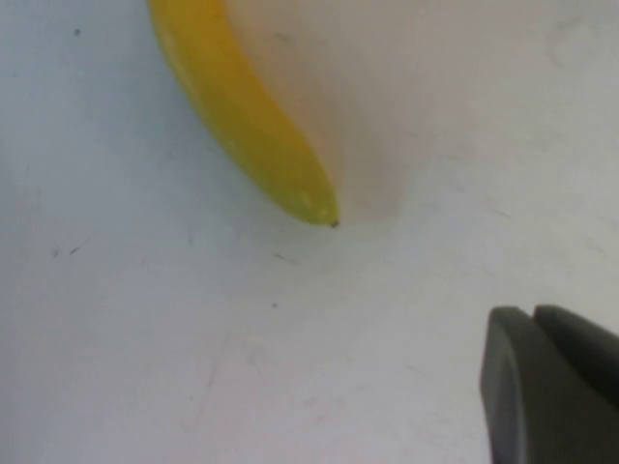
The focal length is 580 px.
range to pixel [346, 303] (inches) = 11.1
distance from pixel [583, 217] to pixel [199, 90] (inches) = 7.1
pixel [583, 217] distance from lens (inches) = 10.3
sensor-to-pixel [194, 449] distance (inches) = 11.7
viewer distance to pixel [208, 353] (inches) = 11.8
farther object (pixel [57, 25] | pixel [199, 90]) = pixel [57, 25]
pixel [415, 279] distance to camera (inches) = 10.9
